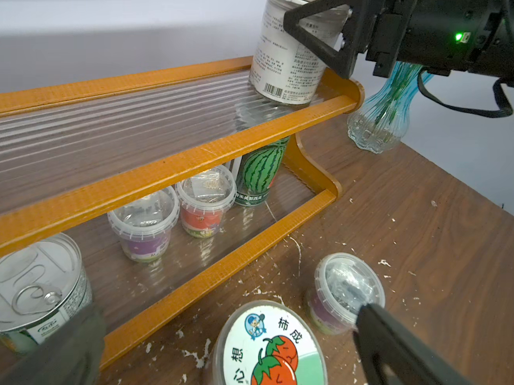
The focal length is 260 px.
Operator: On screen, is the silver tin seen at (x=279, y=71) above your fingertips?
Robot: Yes
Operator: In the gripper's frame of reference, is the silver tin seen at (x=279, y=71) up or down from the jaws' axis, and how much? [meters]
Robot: 0.047 meters up
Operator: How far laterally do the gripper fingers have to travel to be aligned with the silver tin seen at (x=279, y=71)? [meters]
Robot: 0.056 meters right
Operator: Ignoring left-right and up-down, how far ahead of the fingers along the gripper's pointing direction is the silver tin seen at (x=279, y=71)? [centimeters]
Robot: Approx. 23.1 centimeters
